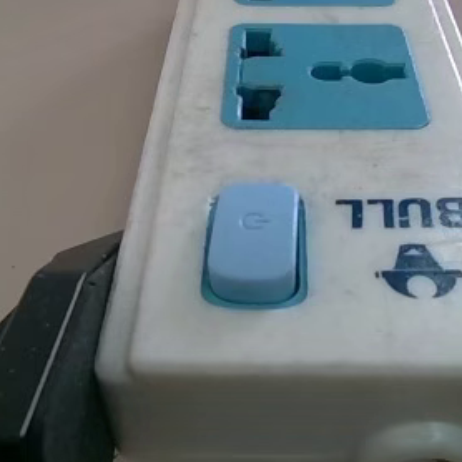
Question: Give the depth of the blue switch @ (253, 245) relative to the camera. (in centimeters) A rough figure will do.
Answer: 8 centimeters

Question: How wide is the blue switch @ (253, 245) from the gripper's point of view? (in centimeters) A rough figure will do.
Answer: 1 centimeter

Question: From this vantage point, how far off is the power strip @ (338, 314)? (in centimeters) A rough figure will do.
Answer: 8 centimeters

